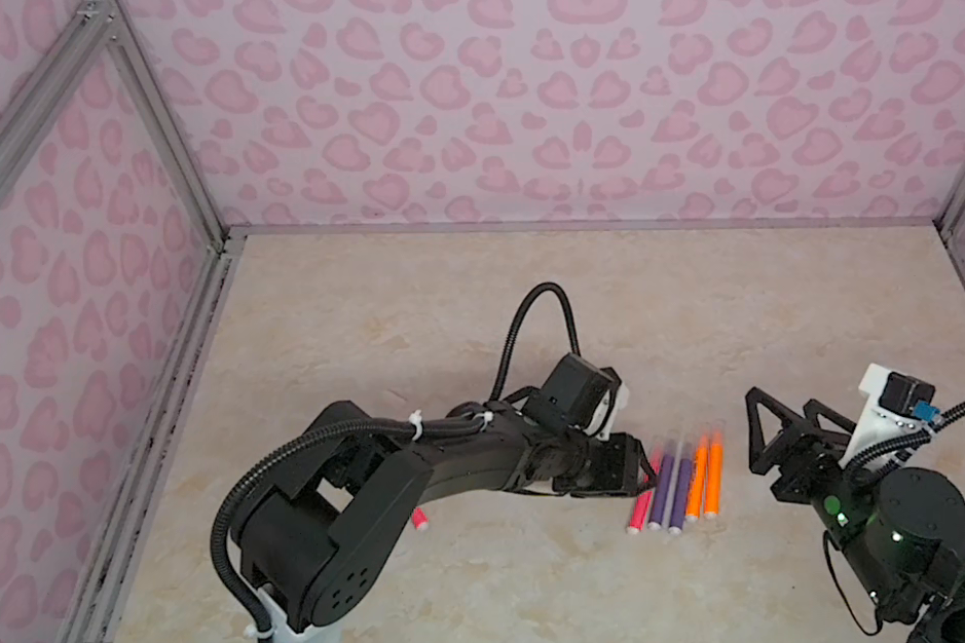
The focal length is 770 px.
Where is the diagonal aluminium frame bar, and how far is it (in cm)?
(76, 50), 87.1 cm
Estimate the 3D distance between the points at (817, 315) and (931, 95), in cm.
34.8
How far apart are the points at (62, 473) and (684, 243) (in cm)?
89.4
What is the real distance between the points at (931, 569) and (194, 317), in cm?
103.9
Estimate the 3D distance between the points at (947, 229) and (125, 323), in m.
1.246
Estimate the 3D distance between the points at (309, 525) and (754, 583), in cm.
56.6
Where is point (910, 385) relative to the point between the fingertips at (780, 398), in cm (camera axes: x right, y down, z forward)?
6.5, -2.7, -12.5
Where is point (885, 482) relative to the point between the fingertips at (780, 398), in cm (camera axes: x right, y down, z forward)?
1.9, 3.6, -18.3
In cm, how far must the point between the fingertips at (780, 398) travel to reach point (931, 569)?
22.0
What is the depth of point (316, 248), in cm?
122.1
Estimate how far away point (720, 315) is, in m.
1.122
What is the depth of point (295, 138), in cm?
113.0
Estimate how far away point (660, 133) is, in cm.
113.9
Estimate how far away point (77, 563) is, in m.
0.931
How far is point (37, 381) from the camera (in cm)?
86.1
